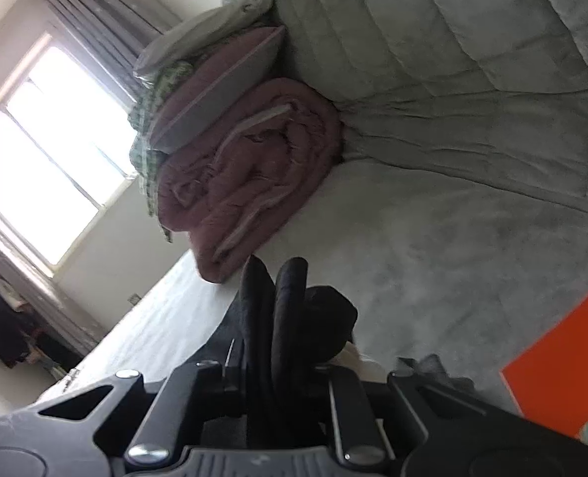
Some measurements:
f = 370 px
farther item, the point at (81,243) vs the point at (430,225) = The point at (81,243).
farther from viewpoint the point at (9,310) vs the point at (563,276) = The point at (9,310).
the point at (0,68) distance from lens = 1.93 meters.
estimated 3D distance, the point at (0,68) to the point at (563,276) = 3.25 meters.
